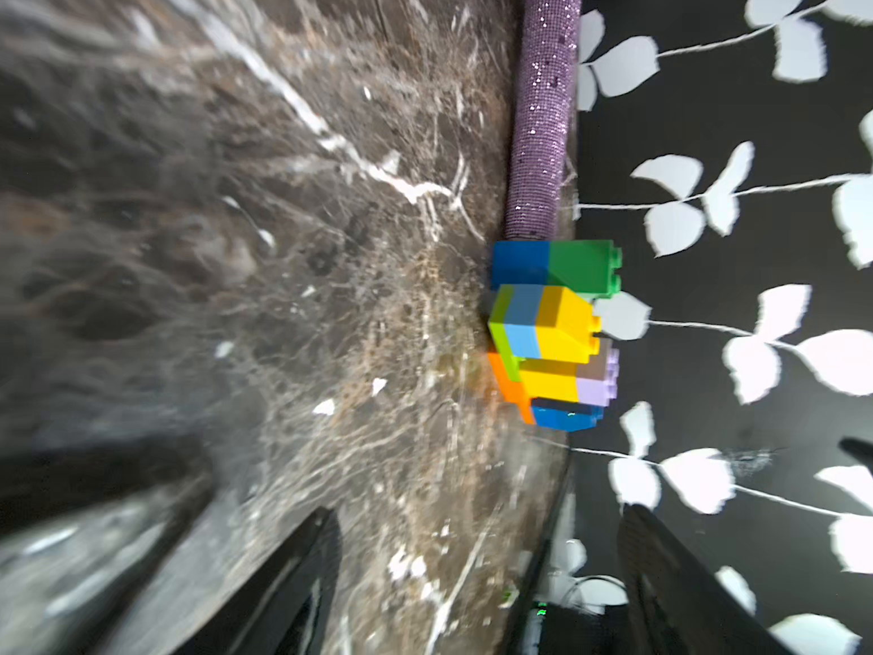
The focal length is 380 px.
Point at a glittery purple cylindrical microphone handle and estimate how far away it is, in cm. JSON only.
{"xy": [553, 1], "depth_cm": 26.5}
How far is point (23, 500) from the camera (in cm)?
6.4
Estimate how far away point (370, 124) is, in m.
0.140
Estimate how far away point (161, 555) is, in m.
0.084
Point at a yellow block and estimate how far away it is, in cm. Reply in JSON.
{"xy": [568, 324], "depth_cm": 22.6}
